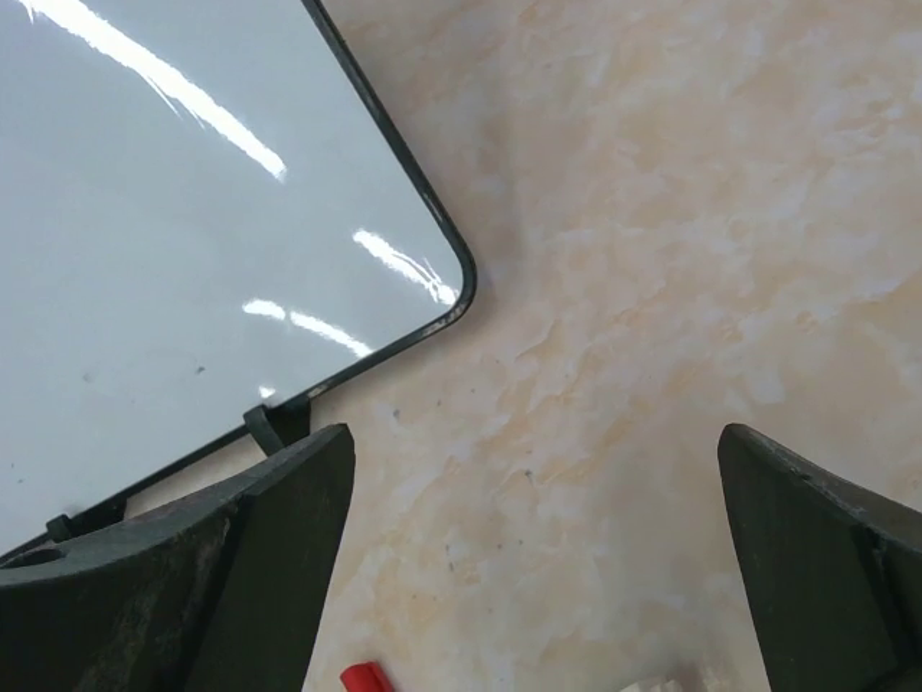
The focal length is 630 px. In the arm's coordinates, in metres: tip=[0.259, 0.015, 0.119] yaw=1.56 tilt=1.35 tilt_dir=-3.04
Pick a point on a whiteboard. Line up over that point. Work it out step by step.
Whiteboard: at (203, 245)
Spot straight below the gripper: (668, 517)
Error right in the image ≈ -0.183 m
Error up in the image ≈ 0.122 m
Image right, in the arm's axes = (cos(yaw), sin(yaw)) = (cos(1.56), sin(1.56)) = (0.011, 1.000)
Image up, in the arm's axes = (-sin(yaw), cos(yaw)) = (-1.000, 0.011)
Move = error right × image right + error up × image up = -0.183 × (0.011, 1.000) + 0.122 × (-1.000, 0.011) = (-0.124, -0.182) m
Target = tip + move = (0.259, 0.015) + (-0.124, -0.182) = (0.135, -0.167) m
Length of the move = √((-0.124)² + (-0.182)²) = 0.220 m
Already lined up (within 0.02 m)? 0.220 ≥ 0.02, so no
